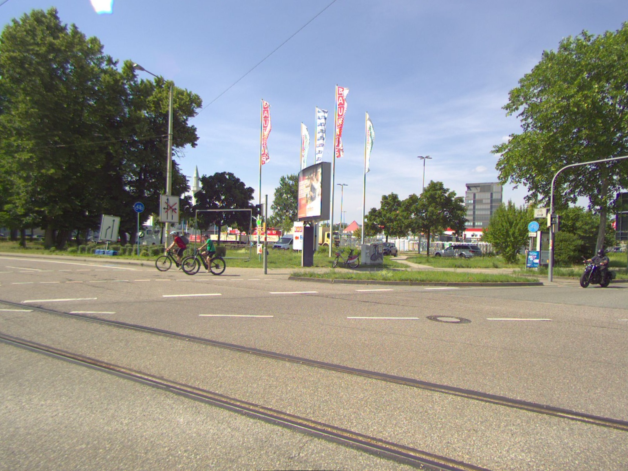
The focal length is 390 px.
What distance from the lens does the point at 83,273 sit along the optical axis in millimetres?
14417

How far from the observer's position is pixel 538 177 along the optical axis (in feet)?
84.3

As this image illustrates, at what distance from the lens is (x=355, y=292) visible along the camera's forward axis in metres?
11.4

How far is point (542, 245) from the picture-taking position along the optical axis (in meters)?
23.1

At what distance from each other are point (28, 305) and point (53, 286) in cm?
277

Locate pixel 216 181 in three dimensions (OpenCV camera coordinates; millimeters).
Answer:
(-10634, -5616, 41849)

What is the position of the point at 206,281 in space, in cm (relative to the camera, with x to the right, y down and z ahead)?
(-368, 151, 1312)

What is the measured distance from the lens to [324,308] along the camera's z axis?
8514mm

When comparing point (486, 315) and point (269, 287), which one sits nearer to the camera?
point (486, 315)

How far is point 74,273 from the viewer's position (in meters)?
14.3

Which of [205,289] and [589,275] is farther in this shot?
[589,275]

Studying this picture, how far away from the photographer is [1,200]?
3661 centimetres

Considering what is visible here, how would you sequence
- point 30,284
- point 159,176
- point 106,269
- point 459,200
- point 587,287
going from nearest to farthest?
point 30,284 → point 587,287 → point 106,269 → point 459,200 → point 159,176

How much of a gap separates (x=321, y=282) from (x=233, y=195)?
29973mm

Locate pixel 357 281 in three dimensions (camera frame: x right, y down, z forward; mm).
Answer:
(1671, 1698, 14898)

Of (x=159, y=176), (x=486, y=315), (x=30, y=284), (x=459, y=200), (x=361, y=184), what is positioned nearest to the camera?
(x=486, y=315)

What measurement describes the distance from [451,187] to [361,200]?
1055cm

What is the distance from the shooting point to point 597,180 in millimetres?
22771

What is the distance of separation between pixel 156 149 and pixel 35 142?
10254 millimetres

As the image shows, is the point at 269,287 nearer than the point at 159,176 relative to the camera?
Yes

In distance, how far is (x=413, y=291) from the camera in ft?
39.6

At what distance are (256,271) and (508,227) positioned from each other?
69.5 ft

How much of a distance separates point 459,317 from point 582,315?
2985mm
